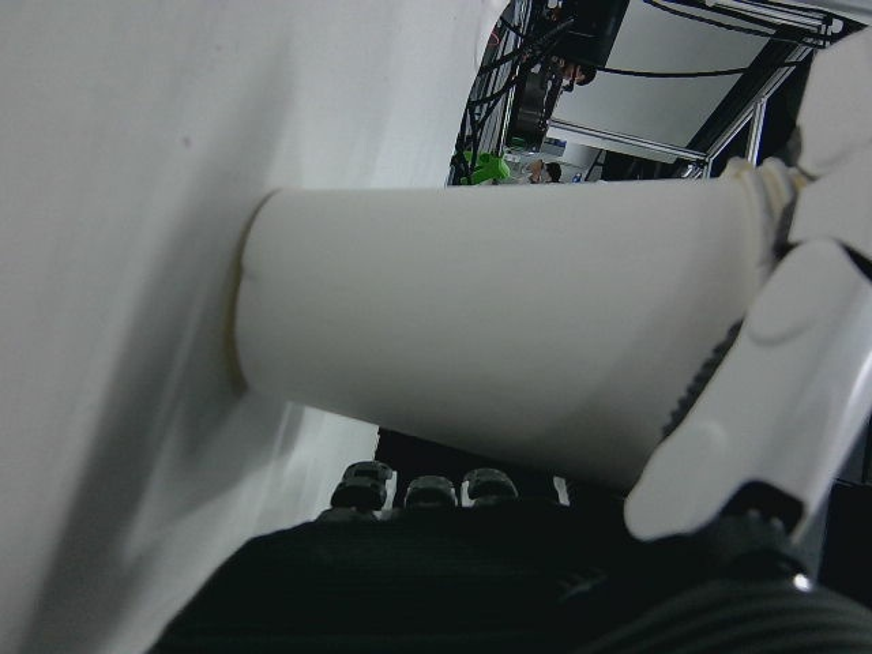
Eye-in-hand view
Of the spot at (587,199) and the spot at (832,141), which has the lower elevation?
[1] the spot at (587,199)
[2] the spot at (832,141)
[1]
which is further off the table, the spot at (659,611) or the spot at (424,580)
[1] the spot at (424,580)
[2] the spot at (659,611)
[2]
